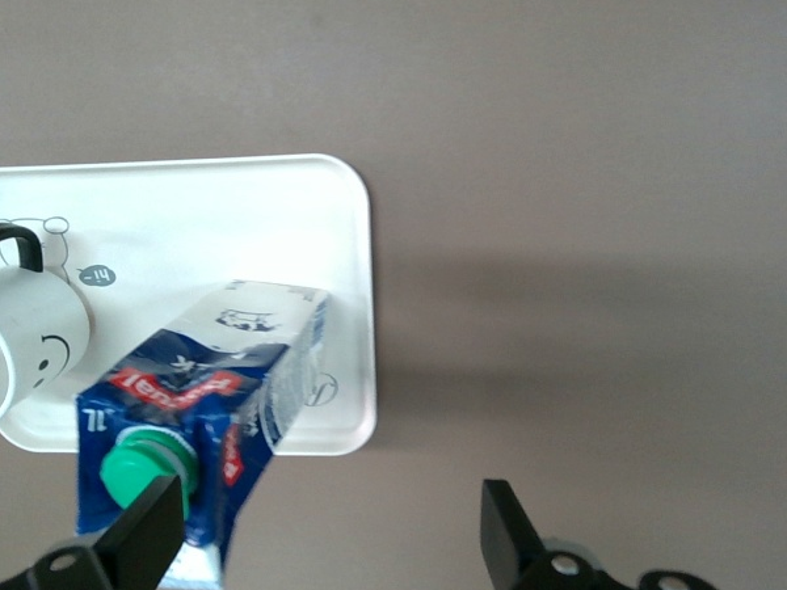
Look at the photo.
1. How far the fingers are from the cup at (x=7, y=345)? No need to be exact. Tell me briefly.
Estimated at 24 centimeters.
